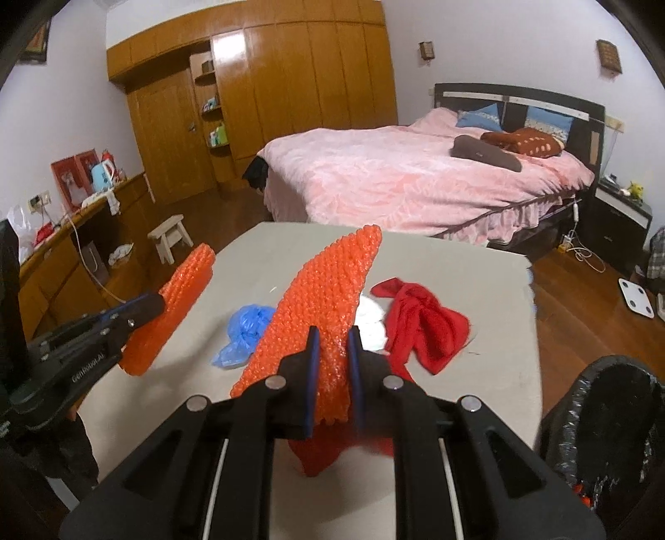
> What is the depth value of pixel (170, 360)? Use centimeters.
28.6
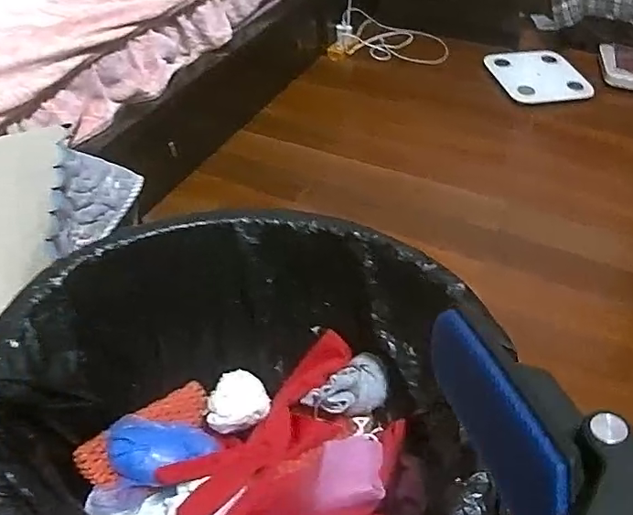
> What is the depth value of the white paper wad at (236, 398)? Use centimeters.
43.3
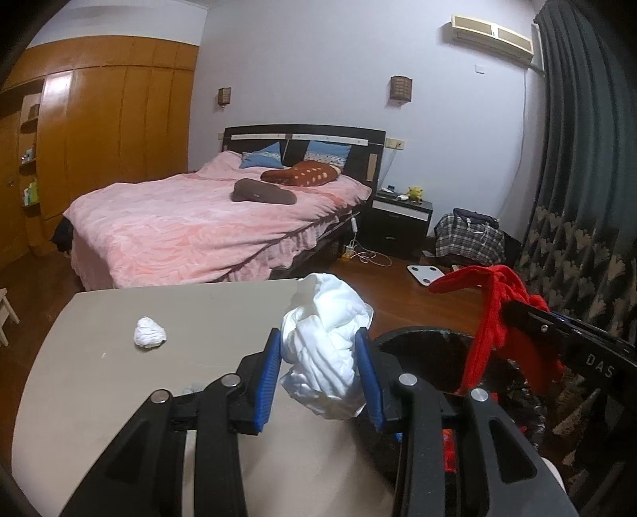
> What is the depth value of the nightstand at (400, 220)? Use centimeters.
182.5
